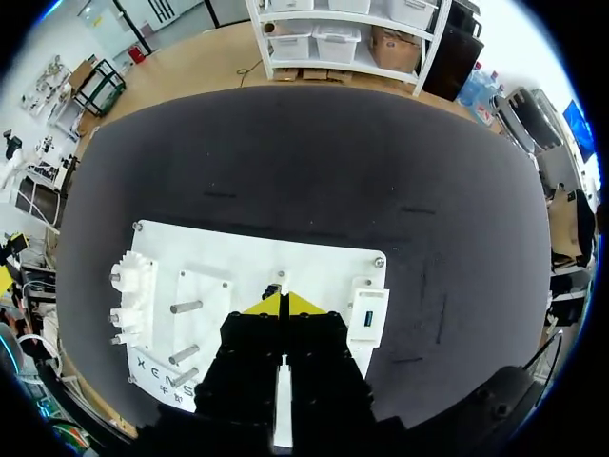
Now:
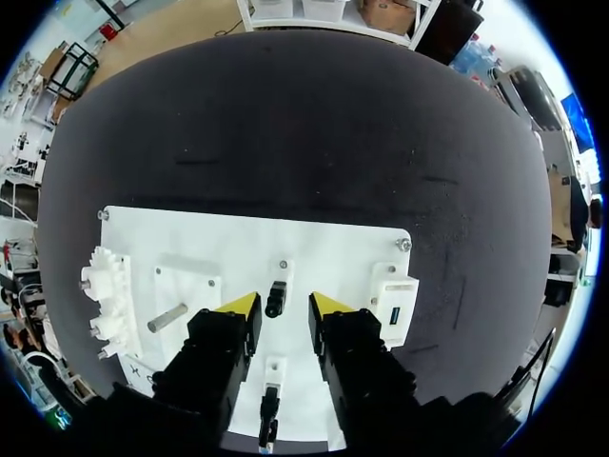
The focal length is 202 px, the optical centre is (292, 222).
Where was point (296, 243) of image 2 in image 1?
[292, 258]
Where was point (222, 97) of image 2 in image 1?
[242, 143]
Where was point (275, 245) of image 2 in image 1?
[276, 259]
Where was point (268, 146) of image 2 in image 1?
[276, 185]
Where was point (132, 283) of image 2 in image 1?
[156, 283]
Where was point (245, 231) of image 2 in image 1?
[254, 248]
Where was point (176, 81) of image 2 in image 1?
[205, 123]
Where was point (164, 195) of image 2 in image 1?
[192, 216]
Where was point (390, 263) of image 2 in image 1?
[367, 277]
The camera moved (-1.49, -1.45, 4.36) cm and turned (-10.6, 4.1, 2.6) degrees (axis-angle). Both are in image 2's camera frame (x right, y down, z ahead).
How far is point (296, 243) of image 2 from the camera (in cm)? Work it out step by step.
Match in image 1: (292, 258)
Lens distortion: small
With the camera's turn undone = (292, 258) rotated by (10.6, -4.1, -2.6) degrees = (278, 221)
Disparity in y = 221 - 243 = -22 px
Pixels from centre = 221 - 222 = -1 px
Depth = (focal length * move down - pixels from centre * move ahead) / disparity = (202 * (-1.45) - (-1) * 4.36) / (-22) = (-292.9 - (-4.36)) / (-22) = -288.54 / (-22) = 13.1 cm
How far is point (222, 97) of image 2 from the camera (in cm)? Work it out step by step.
Match in image 1: (242, 143)
Lens distortion: too large to triangulate
Depth ~ 15.0 cm
